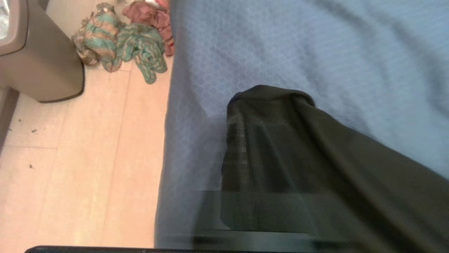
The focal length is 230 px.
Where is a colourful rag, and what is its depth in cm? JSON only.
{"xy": [141, 42], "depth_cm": 92.0}
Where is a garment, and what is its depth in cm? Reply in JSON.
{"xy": [94, 39], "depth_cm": 84.0}
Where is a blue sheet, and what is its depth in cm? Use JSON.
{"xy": [356, 52], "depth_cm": 22.9}
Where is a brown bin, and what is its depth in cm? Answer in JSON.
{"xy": [41, 65], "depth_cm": 68.6}
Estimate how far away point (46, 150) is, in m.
0.83
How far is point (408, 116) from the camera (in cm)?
21.2
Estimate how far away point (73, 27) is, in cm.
92.9
